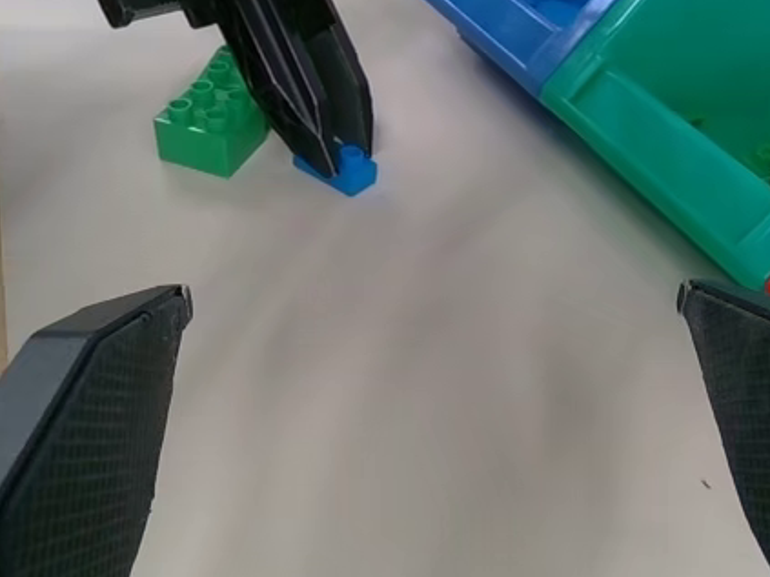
The green block at (210, 130) has a width of 3.8 centimeters.
